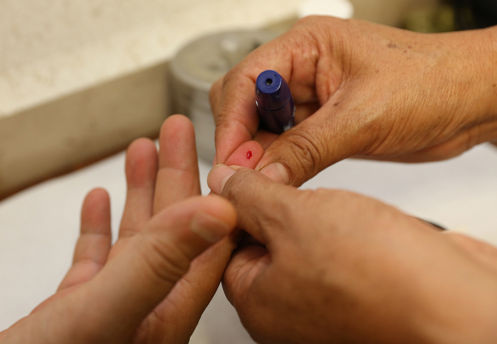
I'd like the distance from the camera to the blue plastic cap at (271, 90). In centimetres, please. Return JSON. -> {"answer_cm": 21.4}
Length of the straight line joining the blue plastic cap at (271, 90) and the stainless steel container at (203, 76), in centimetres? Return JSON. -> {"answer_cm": 12.6}
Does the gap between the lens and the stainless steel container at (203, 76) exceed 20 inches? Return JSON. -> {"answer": false}
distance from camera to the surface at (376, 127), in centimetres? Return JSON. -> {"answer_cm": 23.8}
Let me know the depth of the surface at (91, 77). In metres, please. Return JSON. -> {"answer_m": 0.359}
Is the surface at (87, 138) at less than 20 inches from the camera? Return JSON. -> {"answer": true}
